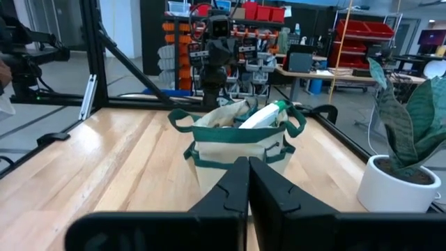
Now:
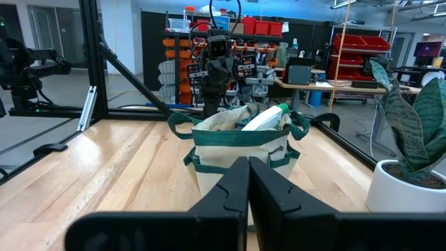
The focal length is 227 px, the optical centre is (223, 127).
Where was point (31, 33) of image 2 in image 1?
[25, 13]
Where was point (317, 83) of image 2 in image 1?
[318, 71]
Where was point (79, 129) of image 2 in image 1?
[81, 118]
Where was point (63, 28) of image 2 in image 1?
[59, 8]
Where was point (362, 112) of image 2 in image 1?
[362, 101]
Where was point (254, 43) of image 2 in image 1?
[255, 29]
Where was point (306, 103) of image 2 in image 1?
[306, 90]
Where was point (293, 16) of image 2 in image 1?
[296, 1]
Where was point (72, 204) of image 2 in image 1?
[77, 193]
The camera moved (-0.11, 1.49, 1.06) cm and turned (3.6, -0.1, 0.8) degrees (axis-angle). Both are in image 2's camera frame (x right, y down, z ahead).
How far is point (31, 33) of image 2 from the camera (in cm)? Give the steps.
In image 1: (25, 13)
Lens distortion: small
Corrected for the turn = (25, 13) rotated by (-3.6, 0.1, -0.8) degrees = (30, 33)
Disparity in x = 30 - 31 = -1 px, too small to triangulate
Estimated depth: about 437.1 cm
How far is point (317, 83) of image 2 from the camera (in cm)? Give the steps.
In image 1: (318, 71)
Lens distortion: small
Corrected for the turn = (318, 71) rotated by (-3.6, 0.1, -0.8) degrees = (316, 85)
Disparity in y = 85 - 83 = 2 px, too small to triangulate
Estimated depth: about 237.5 cm
